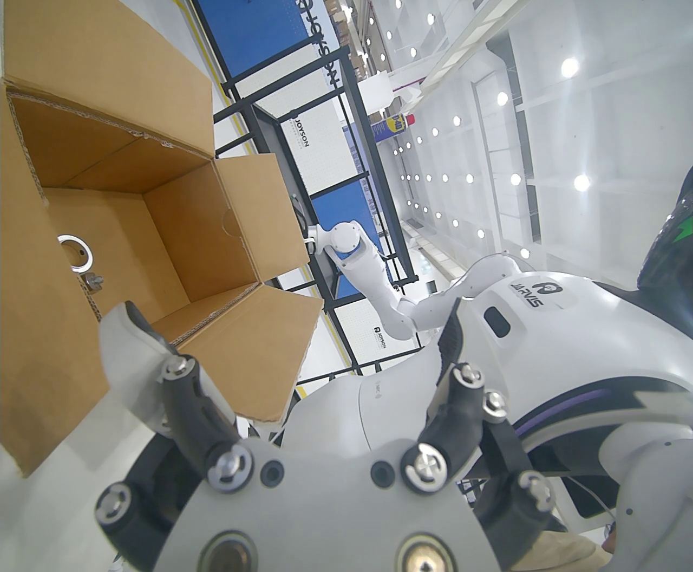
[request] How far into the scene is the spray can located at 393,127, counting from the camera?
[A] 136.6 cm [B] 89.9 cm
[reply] [B]
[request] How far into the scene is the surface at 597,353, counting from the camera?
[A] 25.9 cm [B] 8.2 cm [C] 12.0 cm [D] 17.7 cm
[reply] [A]
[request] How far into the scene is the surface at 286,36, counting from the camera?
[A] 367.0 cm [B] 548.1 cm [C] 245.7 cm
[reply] [C]
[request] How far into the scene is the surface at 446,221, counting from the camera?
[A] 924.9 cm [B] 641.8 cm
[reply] [B]
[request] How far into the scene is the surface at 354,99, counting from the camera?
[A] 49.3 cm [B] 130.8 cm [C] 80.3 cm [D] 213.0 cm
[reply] [C]
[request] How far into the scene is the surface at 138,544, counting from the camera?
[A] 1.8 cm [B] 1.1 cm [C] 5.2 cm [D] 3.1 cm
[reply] [C]
